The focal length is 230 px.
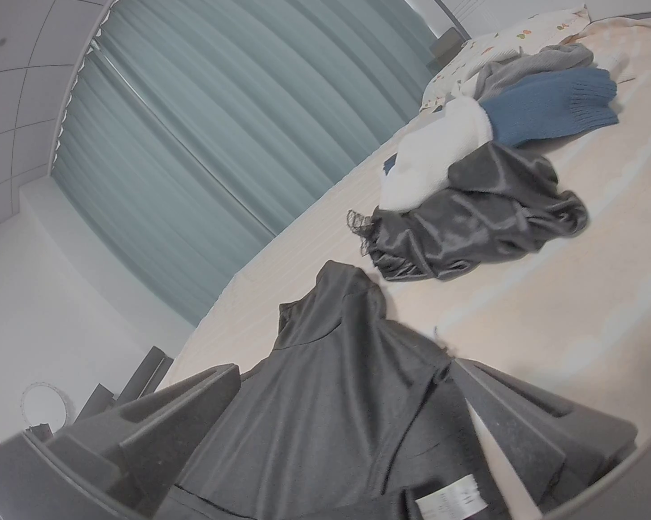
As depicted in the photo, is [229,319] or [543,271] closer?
[543,271]

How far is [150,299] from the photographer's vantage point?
6.875ft

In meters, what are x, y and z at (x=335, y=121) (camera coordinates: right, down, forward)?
(0.057, -0.856, 1.303)

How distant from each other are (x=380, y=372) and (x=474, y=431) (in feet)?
0.27

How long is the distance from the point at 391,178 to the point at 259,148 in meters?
1.39

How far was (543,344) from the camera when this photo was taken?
98 mm

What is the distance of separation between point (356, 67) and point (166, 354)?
287.4 centimetres

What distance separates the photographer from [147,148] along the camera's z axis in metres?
1.39

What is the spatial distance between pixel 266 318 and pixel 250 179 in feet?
4.26

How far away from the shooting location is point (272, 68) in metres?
1.13

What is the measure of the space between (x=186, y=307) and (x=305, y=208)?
1.70 meters

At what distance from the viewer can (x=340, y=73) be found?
3.759ft

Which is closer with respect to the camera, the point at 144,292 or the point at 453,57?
the point at 453,57

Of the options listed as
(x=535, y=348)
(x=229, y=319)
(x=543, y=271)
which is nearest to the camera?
(x=535, y=348)

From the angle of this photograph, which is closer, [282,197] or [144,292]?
[282,197]

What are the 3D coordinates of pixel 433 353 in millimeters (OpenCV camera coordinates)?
(72, 64, 142)

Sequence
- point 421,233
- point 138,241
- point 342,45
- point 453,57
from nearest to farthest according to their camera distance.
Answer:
point 421,233, point 453,57, point 342,45, point 138,241

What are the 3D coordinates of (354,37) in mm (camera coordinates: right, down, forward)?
(151, -1306, 1017)

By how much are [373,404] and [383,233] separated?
17.2 cm

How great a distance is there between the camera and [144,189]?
155.9 centimetres

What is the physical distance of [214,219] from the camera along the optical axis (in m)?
1.69

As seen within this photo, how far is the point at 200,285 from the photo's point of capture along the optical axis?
6.742 feet

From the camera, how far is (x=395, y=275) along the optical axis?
0.25 m
